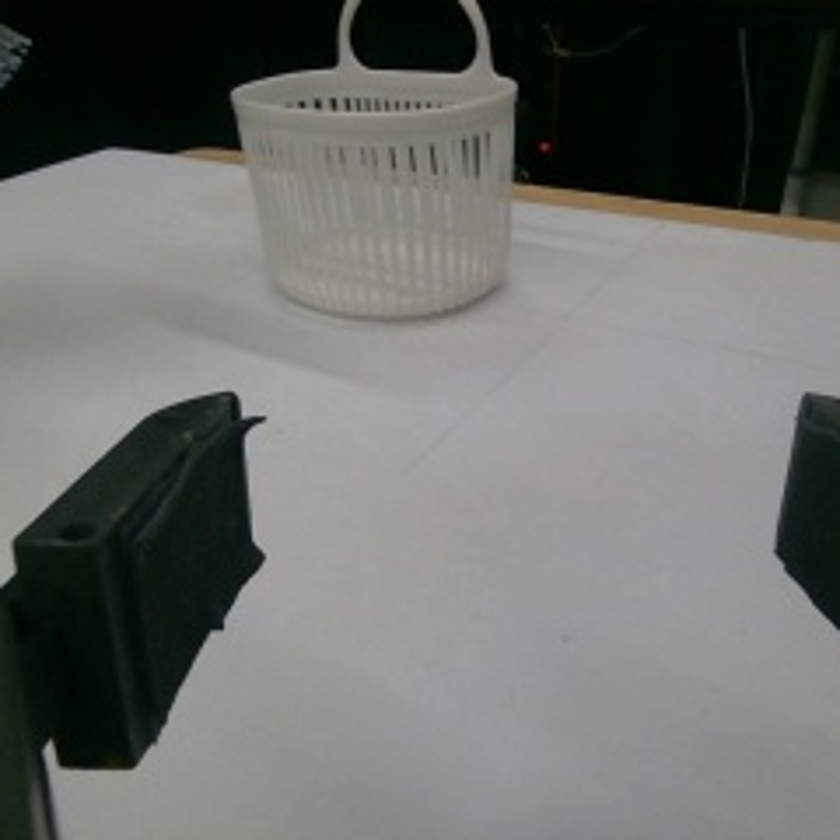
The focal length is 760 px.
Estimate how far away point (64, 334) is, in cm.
36.2
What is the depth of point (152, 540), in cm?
7.2
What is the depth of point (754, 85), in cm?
154.6
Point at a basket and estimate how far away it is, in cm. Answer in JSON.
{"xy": [376, 145], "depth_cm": 30.4}
